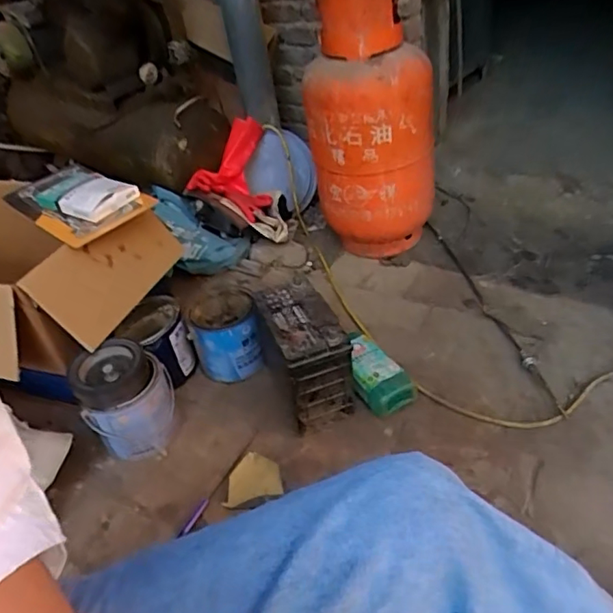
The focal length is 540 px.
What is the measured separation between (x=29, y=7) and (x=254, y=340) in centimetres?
143.6

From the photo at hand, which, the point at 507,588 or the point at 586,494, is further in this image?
the point at 586,494

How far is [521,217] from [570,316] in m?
0.446

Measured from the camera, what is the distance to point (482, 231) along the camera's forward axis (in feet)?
5.377

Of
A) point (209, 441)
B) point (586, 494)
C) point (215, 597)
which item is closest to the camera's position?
point (215, 597)

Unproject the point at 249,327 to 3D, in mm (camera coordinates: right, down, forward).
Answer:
(-122, 44, 1169)

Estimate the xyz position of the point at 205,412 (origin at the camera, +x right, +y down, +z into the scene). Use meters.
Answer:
(-0.216, 0.227, 1.178)

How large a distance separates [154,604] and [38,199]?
1073mm

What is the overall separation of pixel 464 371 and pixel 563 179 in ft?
2.412

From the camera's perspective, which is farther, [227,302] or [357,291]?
[357,291]

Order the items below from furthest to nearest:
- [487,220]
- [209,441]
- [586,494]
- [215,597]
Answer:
1. [487,220]
2. [209,441]
3. [586,494]
4. [215,597]

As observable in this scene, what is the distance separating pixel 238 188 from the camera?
1.713m

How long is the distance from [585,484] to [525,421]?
0.151 meters

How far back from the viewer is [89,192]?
1.149 m

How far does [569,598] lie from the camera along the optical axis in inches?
21.11

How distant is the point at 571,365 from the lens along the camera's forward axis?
110.8 cm

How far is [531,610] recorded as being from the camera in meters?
0.538

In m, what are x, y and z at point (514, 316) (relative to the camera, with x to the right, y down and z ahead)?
(0.490, 0.023, 1.276)

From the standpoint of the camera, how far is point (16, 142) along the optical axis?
2247mm

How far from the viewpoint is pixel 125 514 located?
3.349 feet

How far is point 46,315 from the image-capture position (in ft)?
3.407

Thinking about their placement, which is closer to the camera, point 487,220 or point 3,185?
point 3,185

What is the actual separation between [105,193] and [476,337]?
873mm
